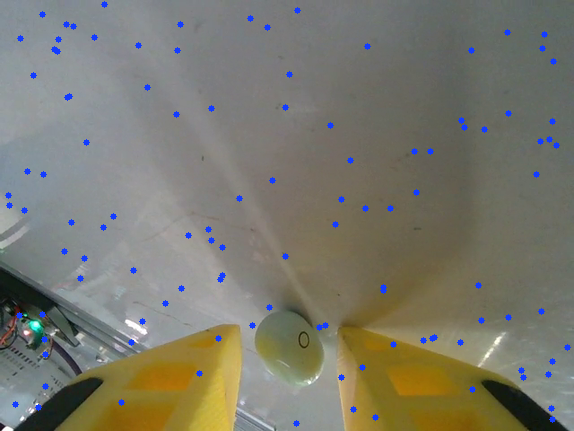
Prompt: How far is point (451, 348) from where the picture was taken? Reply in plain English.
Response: The distance from the camera to point (451, 348) is 7.3 centimeters.

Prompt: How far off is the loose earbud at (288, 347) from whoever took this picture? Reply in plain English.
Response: Relative to the camera, the loose earbud at (288, 347) sits at a depth of 8.3 centimeters.

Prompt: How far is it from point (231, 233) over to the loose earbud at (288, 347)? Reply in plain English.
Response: From point (231, 233) to the loose earbud at (288, 347) it is 3.0 centimeters.

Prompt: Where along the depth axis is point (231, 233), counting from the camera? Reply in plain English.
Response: The distance between the lens and point (231, 233) is 8.7 centimeters.

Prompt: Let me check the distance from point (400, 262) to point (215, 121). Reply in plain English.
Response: The distance from point (400, 262) to point (215, 121) is 4.3 centimeters.

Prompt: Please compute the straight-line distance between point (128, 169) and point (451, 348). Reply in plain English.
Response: The real-world distance between point (128, 169) and point (451, 348) is approximately 8.8 centimeters.

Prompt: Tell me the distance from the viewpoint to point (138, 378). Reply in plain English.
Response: The z-distance from the camera to point (138, 378) is 6.6 centimeters.

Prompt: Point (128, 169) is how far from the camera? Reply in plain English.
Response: From where the picture was taken, point (128, 169) is about 9.2 centimeters away.

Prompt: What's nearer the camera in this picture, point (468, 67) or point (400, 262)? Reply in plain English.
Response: Between point (400, 262) and point (468, 67), the nearer to the camera turns out to be point (468, 67).

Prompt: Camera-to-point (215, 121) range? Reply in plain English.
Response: Looking through the camera, point (215, 121) is about 6.5 centimeters away.

